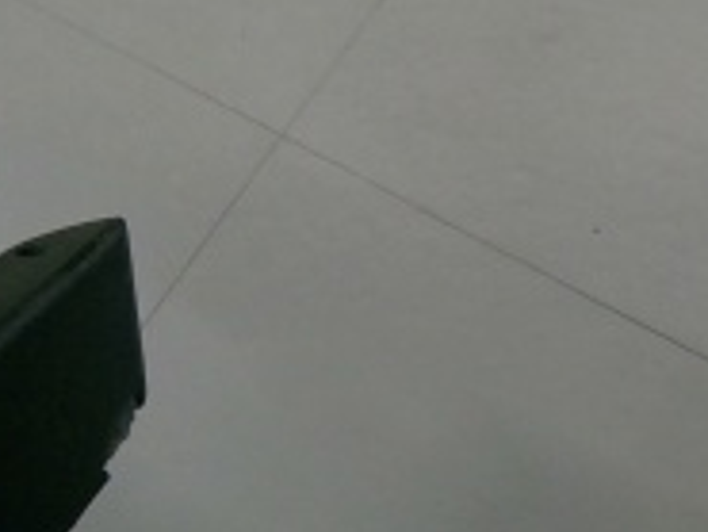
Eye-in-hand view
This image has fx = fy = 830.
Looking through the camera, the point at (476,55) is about 0.196 m away.
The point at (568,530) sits 0.159 m from the camera.
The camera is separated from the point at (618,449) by 0.162 m.
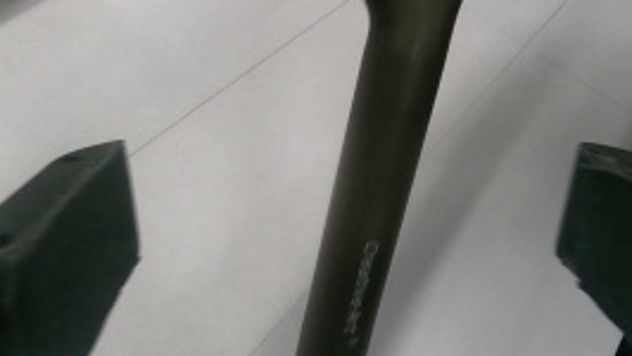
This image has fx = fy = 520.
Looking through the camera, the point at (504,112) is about 0.269 m away.
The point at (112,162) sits 0.091 m from the camera.
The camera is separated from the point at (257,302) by 0.187 m.
